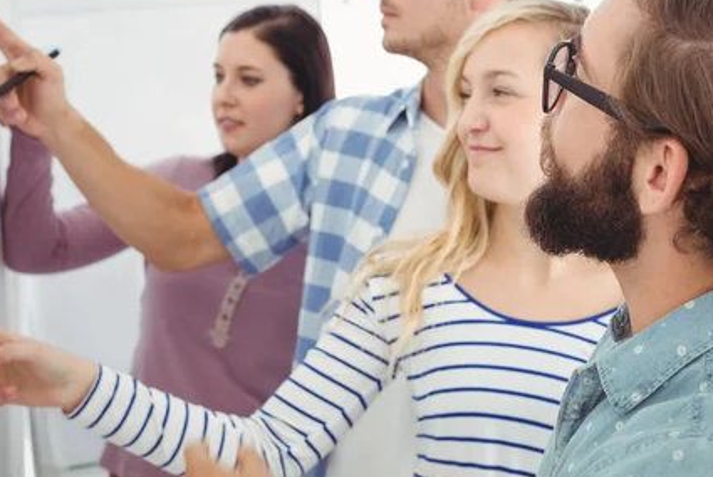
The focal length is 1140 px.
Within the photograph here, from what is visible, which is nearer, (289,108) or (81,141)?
(81,141)

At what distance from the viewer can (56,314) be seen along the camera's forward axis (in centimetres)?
236

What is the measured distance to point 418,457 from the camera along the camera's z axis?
5.02ft

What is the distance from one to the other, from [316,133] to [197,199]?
25 cm

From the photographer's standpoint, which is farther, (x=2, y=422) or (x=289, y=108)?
(x=289, y=108)

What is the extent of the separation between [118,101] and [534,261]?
113 centimetres

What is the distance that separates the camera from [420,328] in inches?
59.6

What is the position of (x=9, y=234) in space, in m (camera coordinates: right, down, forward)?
(-0.60, -0.01, 1.98)

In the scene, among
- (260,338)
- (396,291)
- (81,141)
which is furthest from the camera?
(260,338)

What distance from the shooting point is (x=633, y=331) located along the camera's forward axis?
1.02 meters

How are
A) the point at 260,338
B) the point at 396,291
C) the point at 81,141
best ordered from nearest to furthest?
1. the point at 396,291
2. the point at 81,141
3. the point at 260,338

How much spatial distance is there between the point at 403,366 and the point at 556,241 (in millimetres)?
551

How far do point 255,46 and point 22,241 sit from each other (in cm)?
62

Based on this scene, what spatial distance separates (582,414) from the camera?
3.34 ft

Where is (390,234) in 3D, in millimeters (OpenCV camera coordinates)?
(55, -7, 1857)

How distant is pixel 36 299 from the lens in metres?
2.34

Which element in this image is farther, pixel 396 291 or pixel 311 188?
pixel 311 188

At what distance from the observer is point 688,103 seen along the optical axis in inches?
35.7

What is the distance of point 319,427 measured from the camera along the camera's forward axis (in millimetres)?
1535

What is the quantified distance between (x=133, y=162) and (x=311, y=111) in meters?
0.38

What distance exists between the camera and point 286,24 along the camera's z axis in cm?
234

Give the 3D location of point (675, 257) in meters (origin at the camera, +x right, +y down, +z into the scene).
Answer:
(0.27, 0.02, 0.97)

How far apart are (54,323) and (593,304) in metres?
1.27
